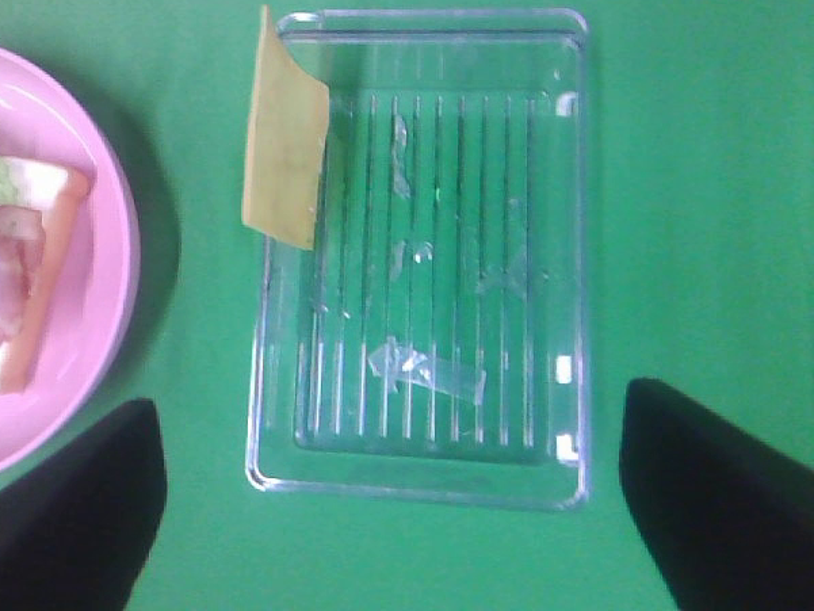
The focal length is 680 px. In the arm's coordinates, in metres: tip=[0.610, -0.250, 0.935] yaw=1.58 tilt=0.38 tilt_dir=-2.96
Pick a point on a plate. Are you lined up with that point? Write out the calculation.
Plate: pixel (11, 102)
Spot straight below the gripper: (399, 333)
Offset right in the image ≈ -0.196 m
Offset up in the image ≈ 0.113 m
Image right, in the arm's axes = (cos(yaw), sin(yaw)) = (cos(1.58), sin(1.58)) = (-0.009, 1.000)
Image up, in the arm's axes = (-sin(yaw), cos(yaw)) = (-1.000, -0.009)
Move = offset right × image right + offset up × image up = -0.196 × (-0.009, 1.000) + 0.113 × (-1.000, -0.009) = (-0.111, -0.197) m
Target = tip + move = (0.610, -0.250) + (-0.111, -0.197) = (0.499, -0.447) m
Length of the move = √((-0.111)² + (-0.197)²) = 0.226 m
Lined up (within 0.02 m)? 0.226 ≥ 0.02, so no
